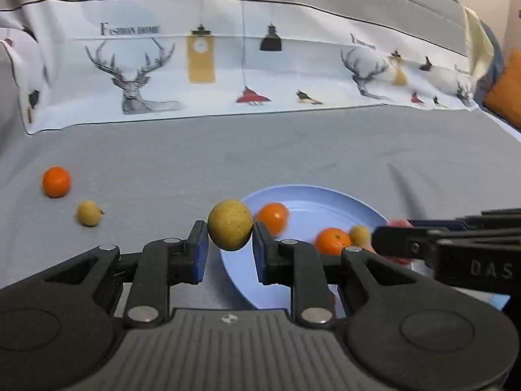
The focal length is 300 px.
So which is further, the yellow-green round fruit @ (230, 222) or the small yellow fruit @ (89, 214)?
The small yellow fruit, it's more distant.

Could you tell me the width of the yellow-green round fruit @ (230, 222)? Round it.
My estimate is 2 centimetres.

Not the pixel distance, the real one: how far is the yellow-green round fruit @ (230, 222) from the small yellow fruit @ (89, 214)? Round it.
roughly 20 centimetres

